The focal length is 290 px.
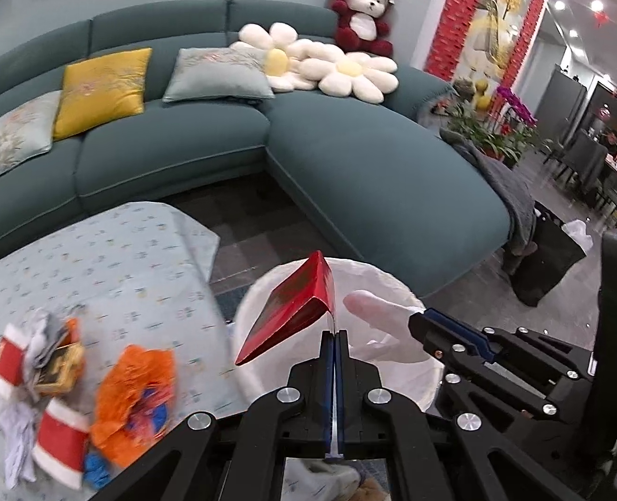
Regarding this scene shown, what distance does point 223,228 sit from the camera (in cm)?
108.9

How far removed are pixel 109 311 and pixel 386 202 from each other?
60.0cm

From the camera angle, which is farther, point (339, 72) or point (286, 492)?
point (339, 72)

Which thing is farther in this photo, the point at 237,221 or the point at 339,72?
the point at 339,72

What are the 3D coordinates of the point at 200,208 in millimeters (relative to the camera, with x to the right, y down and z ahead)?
(-454, -178, 1148)

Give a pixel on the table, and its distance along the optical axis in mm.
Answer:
(99, 259), 370 mm

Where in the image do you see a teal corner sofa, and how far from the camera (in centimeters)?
(357, 161), 76.6 centimeters

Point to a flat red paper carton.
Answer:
(292, 308)

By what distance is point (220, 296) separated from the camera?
871 millimetres

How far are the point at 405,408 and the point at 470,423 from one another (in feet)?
0.063

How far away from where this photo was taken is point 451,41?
1.338 metres

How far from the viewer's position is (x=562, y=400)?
0.077 metres

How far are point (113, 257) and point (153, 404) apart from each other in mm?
248

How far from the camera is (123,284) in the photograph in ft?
1.141

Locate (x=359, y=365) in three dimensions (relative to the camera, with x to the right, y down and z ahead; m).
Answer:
(0.018, 0.041, 0.096)

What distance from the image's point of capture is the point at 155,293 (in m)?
0.347

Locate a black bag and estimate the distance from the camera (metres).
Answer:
(548, 259), 0.917 metres

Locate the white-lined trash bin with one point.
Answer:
(258, 296)

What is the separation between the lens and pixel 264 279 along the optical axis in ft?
1.165

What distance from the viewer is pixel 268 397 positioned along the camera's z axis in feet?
0.251

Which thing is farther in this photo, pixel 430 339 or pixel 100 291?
pixel 100 291

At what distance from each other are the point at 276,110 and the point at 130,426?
106.9 cm
